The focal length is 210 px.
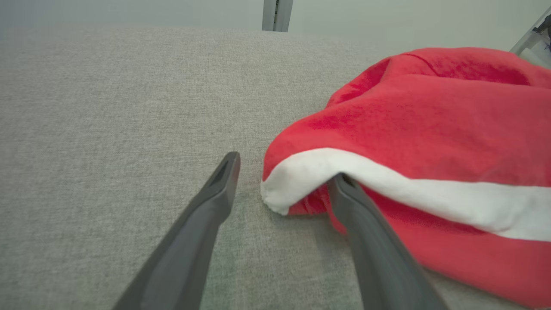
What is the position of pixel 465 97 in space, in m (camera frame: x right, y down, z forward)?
(0.110, -0.028, 0.118)

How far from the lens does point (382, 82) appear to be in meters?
0.13

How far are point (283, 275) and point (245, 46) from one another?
241 mm

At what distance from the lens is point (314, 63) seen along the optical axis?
0.796 feet

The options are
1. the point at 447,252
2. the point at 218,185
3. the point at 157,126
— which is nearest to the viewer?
the point at 218,185

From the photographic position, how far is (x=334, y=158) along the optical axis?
0.09 meters

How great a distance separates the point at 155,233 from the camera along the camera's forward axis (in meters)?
0.11

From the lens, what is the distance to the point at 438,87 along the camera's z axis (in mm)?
120

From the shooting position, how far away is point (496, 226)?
0.362 feet

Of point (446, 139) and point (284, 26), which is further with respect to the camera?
point (284, 26)

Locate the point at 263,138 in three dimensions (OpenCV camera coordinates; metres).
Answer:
(-0.008, -0.006, 0.158)

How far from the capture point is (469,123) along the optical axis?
0.12 metres

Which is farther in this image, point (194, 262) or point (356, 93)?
point (356, 93)

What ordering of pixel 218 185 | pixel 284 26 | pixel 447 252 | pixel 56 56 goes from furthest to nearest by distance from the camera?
pixel 284 26 > pixel 56 56 > pixel 447 252 > pixel 218 185

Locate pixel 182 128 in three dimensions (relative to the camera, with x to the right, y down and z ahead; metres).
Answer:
(-0.067, -0.014, 0.154)

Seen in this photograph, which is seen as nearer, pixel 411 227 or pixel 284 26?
pixel 411 227

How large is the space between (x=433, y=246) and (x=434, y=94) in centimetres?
8.4

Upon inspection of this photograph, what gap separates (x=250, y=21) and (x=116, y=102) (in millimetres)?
506

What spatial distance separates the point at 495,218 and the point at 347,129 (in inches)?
3.73

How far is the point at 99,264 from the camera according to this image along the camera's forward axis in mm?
98

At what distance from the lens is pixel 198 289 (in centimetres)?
6.5

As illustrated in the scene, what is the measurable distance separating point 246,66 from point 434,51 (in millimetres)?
160

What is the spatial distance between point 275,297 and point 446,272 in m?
0.09
